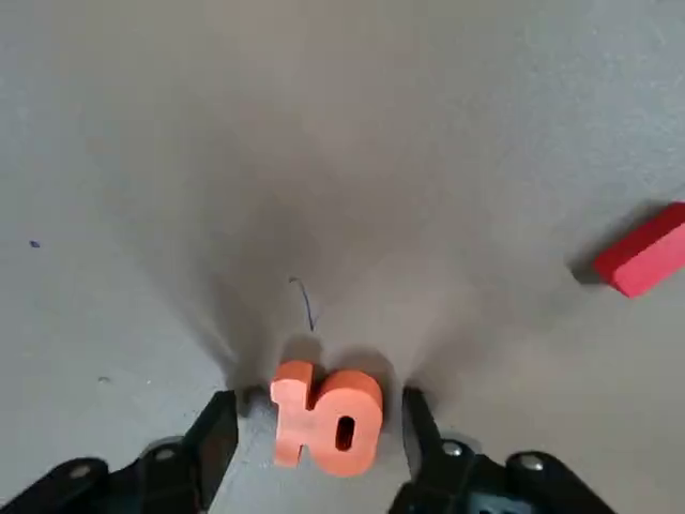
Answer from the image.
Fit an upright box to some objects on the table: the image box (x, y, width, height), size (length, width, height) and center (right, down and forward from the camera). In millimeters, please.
- orange number ten toy: [271, 361, 112, 116]; [38, 36, 15]; [-6, 56, 148] mm

